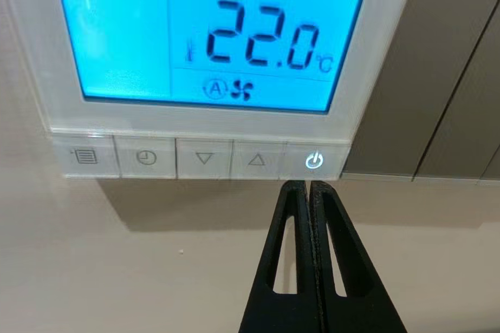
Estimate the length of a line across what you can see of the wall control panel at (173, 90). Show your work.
Physical size ≈ 8.9 cm
Opposite edges: (36, 90), (371, 90)
Size in pixels = 371 - 36 = 335 px
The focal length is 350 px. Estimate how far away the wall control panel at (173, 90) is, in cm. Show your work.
Depth = focal length * physical size / size in pixels = 350 * 8.9 / 335 = 9.3 cm
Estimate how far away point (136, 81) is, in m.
0.088
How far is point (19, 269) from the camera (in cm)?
14.9
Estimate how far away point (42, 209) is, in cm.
12.9
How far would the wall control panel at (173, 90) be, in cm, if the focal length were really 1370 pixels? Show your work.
Depth = focal length * physical size / size in pixels = 1370 * 8.9 / 335 = 36.4 cm
